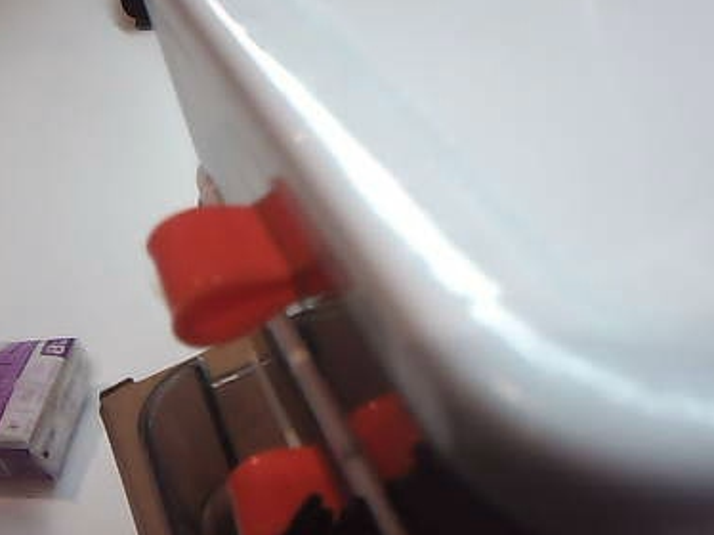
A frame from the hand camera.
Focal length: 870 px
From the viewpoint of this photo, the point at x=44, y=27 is 67.6 cm away.
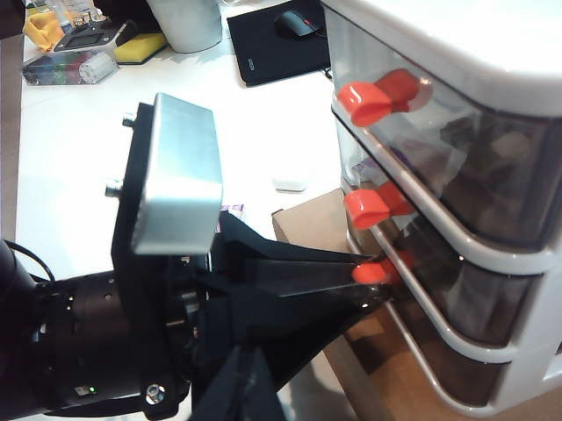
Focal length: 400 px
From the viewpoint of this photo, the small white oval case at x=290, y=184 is 45.4 cm away.
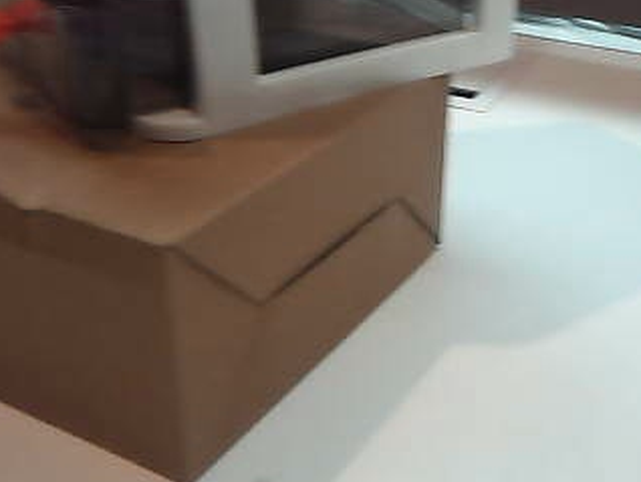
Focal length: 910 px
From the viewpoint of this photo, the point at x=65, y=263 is 29.0 cm away.
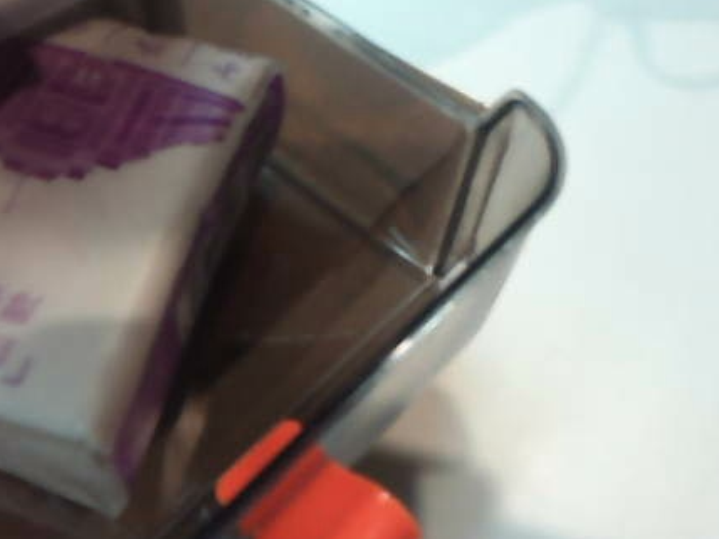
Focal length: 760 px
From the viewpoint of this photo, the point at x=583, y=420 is 23.6 cm away.
